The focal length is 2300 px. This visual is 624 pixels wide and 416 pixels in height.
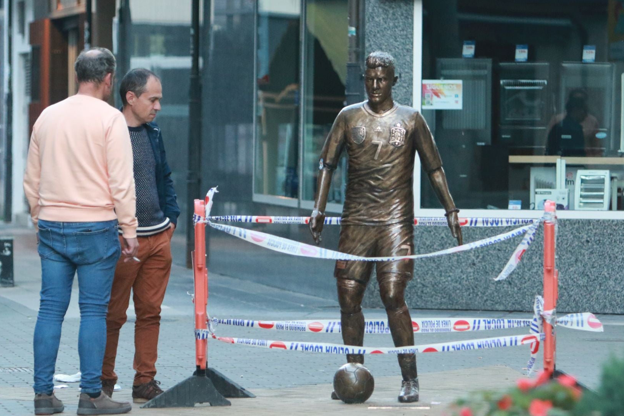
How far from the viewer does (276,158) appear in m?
24.7

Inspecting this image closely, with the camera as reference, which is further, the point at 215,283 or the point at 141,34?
the point at 141,34

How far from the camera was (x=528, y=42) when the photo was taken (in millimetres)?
20769

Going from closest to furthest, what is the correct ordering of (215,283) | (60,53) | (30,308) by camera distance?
(30,308), (215,283), (60,53)

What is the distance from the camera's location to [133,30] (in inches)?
1267

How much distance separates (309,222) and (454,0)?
317 inches

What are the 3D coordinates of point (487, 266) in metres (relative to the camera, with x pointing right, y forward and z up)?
(1.56, 20.50, -0.52)

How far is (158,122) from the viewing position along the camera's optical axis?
30459 mm

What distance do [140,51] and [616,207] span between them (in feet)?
41.2

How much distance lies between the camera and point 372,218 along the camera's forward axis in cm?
1296

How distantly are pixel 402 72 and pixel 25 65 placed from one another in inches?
907

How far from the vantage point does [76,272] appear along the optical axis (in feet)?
44.1

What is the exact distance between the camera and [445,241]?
20573mm

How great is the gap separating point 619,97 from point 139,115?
28.6 feet

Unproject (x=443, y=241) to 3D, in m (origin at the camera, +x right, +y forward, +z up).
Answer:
(1.17, 20.59, -0.30)

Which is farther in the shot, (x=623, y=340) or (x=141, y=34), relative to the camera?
(x=141, y=34)

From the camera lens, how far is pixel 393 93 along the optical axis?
67.5 feet

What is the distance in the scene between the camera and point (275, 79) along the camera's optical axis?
24671mm

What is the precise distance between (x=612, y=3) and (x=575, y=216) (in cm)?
191

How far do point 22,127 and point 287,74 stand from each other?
19.1 metres

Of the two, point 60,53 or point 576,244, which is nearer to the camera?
point 576,244

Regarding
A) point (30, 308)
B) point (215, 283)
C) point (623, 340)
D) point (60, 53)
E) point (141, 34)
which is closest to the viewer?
point (623, 340)

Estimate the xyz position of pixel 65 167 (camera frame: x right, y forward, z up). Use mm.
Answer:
(-1262, 11800, 207)
